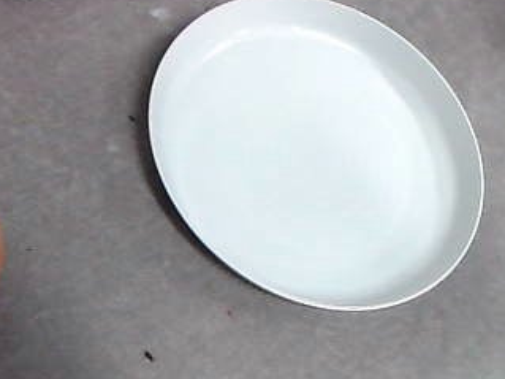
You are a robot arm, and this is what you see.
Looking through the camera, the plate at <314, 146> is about 39.4 centimetres away.
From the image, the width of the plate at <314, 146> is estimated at 18.8 centimetres.
